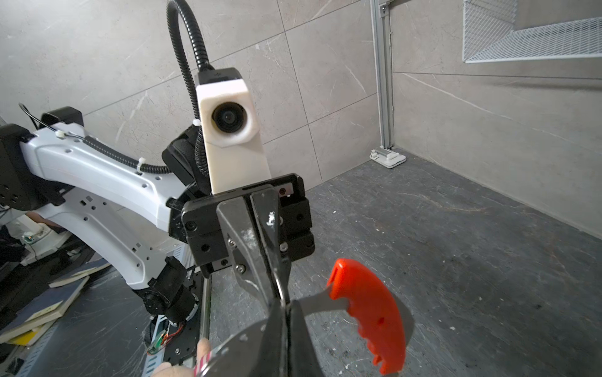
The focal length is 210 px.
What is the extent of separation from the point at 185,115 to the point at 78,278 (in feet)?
2.074

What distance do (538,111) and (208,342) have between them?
721 millimetres

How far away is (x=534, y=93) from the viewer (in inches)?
15.12

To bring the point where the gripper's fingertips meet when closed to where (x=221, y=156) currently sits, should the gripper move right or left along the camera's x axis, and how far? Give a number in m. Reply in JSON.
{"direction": "left", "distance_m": 0.047}

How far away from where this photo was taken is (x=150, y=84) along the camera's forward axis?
56.3cm

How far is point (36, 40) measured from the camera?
478 millimetres

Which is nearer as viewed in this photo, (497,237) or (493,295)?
(493,295)

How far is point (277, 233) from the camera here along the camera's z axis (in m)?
0.130

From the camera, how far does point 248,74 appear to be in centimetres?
61.4

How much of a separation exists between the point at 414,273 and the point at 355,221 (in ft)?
0.590

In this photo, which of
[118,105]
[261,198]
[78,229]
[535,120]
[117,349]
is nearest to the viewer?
[261,198]

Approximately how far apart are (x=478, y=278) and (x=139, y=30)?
2.856 feet

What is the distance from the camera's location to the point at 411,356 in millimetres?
313

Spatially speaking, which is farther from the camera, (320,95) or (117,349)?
(320,95)

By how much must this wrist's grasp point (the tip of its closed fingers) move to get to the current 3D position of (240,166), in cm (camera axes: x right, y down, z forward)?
(-3.6, -6.7, 7.0)

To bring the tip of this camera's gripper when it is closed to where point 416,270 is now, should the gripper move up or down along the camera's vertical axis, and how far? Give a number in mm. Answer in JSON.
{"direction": "down", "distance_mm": 96}

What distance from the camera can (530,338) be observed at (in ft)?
0.948

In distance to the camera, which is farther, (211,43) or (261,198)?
(211,43)

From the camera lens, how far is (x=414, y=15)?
0.552 m

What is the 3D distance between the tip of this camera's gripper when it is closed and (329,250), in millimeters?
434

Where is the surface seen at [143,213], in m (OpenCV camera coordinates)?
(-0.188, 0.030, 0.275)

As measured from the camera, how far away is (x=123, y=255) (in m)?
0.370

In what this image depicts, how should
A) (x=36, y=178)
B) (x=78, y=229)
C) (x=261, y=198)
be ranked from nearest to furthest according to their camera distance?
(x=261, y=198) → (x=36, y=178) → (x=78, y=229)

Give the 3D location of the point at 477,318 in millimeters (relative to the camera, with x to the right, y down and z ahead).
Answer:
(292, 185, 323)

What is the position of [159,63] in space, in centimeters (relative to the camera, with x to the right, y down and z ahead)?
(-33.5, -30.5, 55.1)

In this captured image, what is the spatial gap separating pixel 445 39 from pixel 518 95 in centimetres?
20.0

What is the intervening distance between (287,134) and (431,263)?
0.517 meters
